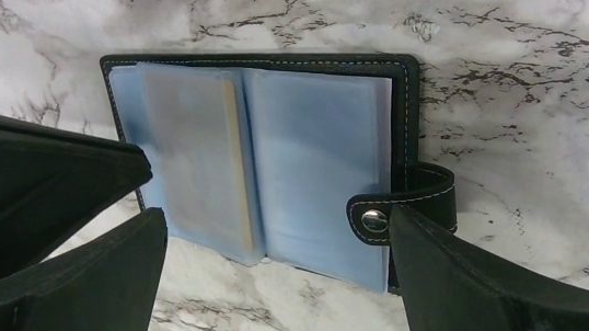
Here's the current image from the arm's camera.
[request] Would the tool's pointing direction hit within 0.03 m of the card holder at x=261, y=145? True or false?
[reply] true
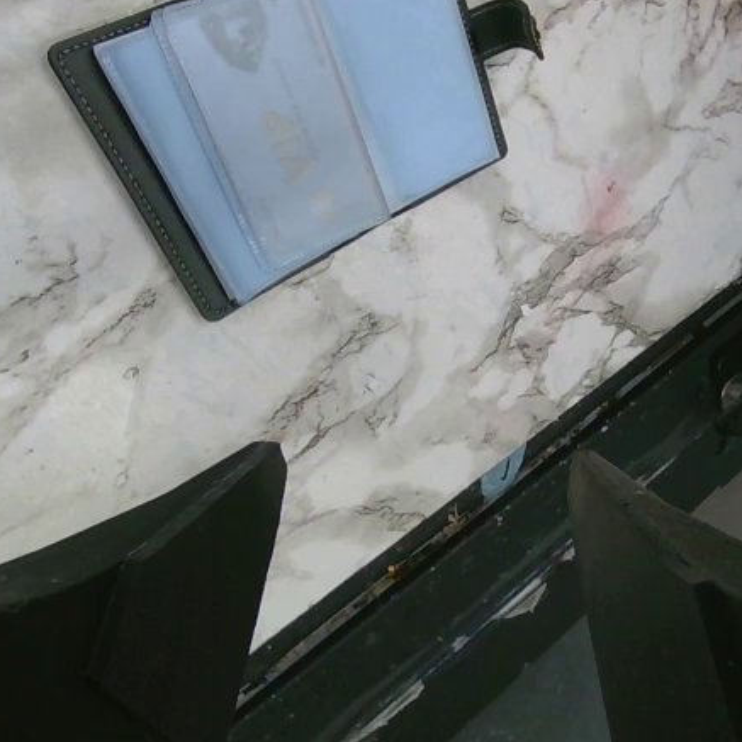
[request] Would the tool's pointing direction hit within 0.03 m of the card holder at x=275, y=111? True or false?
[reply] false
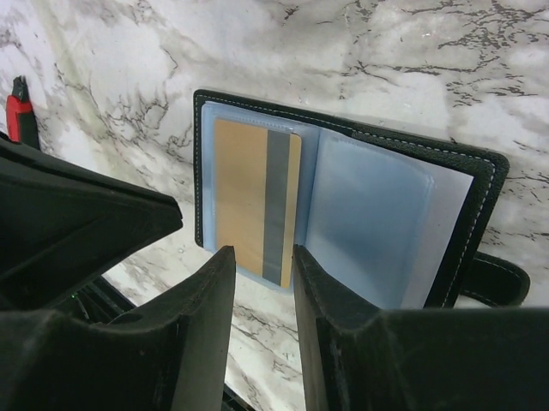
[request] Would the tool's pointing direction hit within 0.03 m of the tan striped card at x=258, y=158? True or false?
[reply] true
